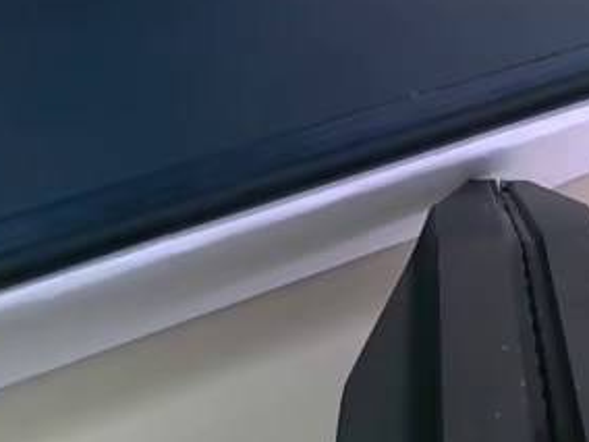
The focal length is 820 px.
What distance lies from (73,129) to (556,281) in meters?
0.054

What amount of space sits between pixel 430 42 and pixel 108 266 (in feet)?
0.151

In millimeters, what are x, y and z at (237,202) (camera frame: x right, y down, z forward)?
(-6, -2, 94)

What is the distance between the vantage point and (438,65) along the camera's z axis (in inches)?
3.88

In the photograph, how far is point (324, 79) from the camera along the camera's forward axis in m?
0.096

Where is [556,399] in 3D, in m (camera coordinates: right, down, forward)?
(0.020, 0.013, 0.060)

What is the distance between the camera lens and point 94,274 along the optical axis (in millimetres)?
90

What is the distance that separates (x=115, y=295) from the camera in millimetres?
94

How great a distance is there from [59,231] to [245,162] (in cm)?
2.0

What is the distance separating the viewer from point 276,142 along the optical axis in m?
0.093

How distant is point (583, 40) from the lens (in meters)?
0.104

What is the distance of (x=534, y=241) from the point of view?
7.5 cm

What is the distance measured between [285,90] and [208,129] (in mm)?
10

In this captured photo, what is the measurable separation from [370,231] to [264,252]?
0.014m

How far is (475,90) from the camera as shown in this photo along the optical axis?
9.8 cm

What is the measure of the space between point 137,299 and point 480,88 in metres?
0.047

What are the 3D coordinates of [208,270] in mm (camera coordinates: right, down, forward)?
(-9, 6, 97)

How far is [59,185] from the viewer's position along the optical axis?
89mm
